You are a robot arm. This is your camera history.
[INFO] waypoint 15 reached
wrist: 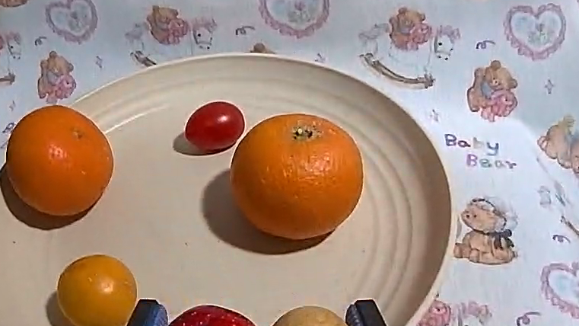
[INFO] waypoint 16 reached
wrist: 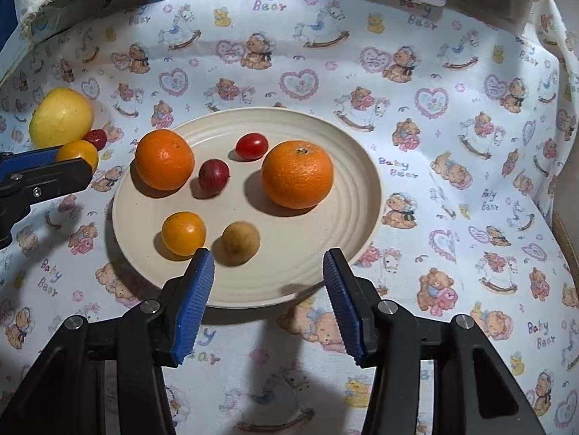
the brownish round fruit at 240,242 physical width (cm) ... 2.3
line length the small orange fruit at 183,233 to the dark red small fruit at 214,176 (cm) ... 5.3
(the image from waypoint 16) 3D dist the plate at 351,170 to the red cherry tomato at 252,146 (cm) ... 8.4
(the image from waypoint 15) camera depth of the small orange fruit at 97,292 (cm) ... 14.5
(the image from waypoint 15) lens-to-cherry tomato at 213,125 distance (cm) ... 21.5
